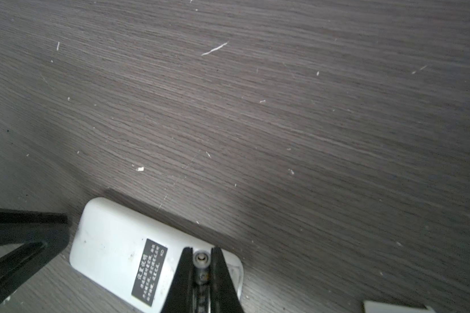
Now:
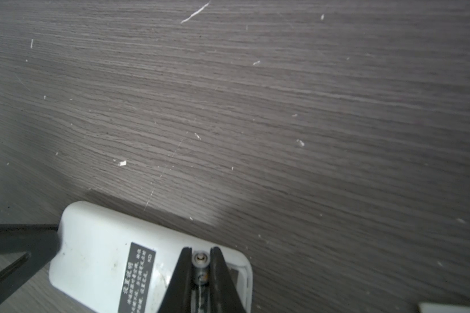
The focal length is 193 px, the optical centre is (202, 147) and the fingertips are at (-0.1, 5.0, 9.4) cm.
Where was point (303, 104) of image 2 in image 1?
[296, 141]
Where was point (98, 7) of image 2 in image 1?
[126, 25]
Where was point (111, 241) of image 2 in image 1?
[128, 235]
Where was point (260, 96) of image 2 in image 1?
[263, 130]
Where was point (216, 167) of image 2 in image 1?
[222, 183]
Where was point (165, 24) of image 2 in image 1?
[187, 54]
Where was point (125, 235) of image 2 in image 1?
[141, 232]
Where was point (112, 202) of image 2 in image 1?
[129, 202]
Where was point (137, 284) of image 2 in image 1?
[150, 272]
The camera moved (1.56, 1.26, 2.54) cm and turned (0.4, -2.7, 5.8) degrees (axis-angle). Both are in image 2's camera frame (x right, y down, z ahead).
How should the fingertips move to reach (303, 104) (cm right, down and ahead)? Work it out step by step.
Match in image 1: (296, 141)
Lens distortion: small, but non-square pixels can throw off triangulation
Depth by eye ~ 10.9 cm
Right of the camera ~ 5.8 cm
Down from the camera ~ -2.3 cm
From the fingertips = (right, down, depth) - fingertips = (5.8, -2.3, 10.9) - (-0.1, 5.0, 9.4) = (5.9, -7.3, 1.5) cm
Between the fingers? no
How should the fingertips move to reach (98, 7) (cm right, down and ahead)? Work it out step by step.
Match in image 1: (126, 25)
Lens distortion: small
Corrected for the turn = (126, 25) rotated by (-0.4, 2.7, -5.8) degrees = (125, 37)
Disparity in y = 37 - 7 = 30 px
Pixels from centre = 37 - 147 = -110 px
Depth = (focal length * move down - pixels from centre * move ahead) / disparity = (193 * 1.26 - (-110) * 2.54) / 30 = (243.18 - (-279.4)) / 30 = 522.58 / 30 = 17.4 cm
Right of the camera ~ -9.4 cm
Down from the camera ~ -11.9 cm
From the fingertips = (right, down, depth) - fingertips = (-9.4, -11.9, 17.4) - (-0.1, 5.0, 9.4) = (-9.3, -16.9, 8.0) cm
Between the fingers? no
